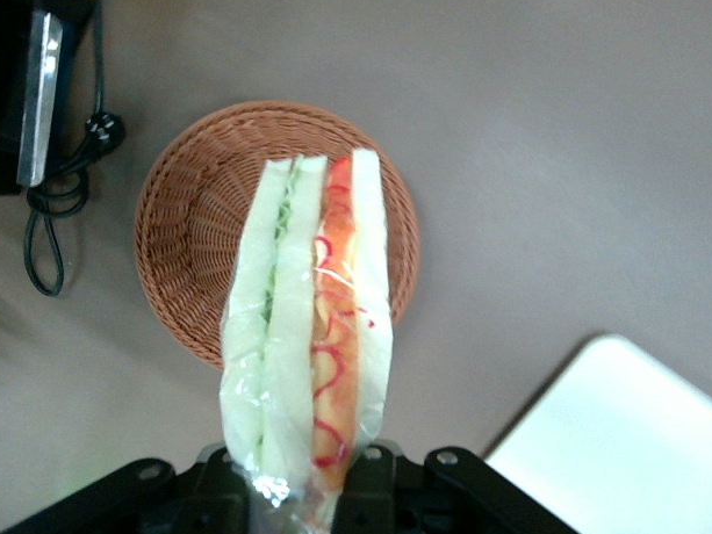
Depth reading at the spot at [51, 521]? Roughly 9.1 cm from the viewpoint.
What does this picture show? A black gripper holds a wrapped sandwich over a round wicker basket on a plain greyish surface, with a black cable at the upper left and a flat white object at the lower right.
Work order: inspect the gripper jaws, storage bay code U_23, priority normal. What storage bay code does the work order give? The storage bay code is U_23.
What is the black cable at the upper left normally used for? It is normally used to carry electrical power or signals.
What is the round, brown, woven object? It is a wicker basket.
